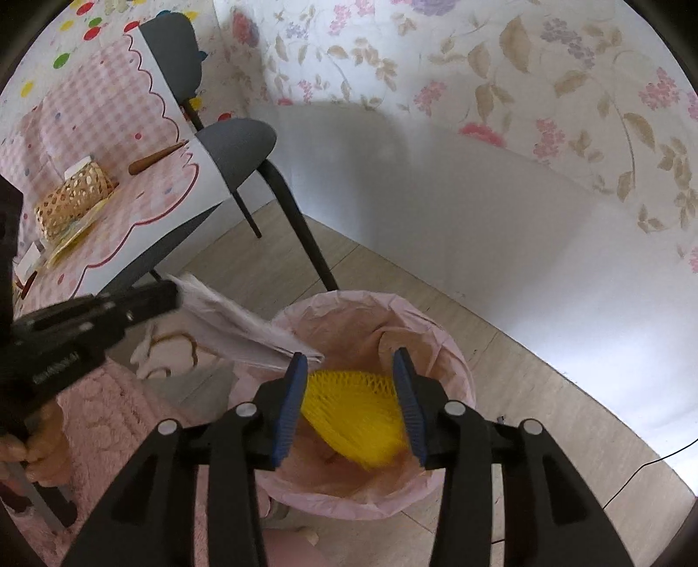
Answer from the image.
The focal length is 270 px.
Q: How far from point column 373, row 189 is the brown stick seen at column 152, row 158?
1: 12.6 inches 2: 18.7 inches
A: 2: 18.7 inches
Q: How far does the camera sit from the dark chair seen at column 235, row 139?
1: 10.2 inches 2: 16.6 inches
A: 1: 10.2 inches
Q: What distance separates the brown stick seen at column 152, row 158 from the camera?
1: 22.5 inches 2: 13.9 inches 3: 59.1 inches 4: 36.5 inches
A: 2: 13.9 inches
Q: Can you tell how far the pink liner seen at column 453, row 362 is from the camera?
1: 10.6 inches 2: 17.9 inches 3: 3.8 inches 4: 6.3 inches
A: 1: 10.6 inches
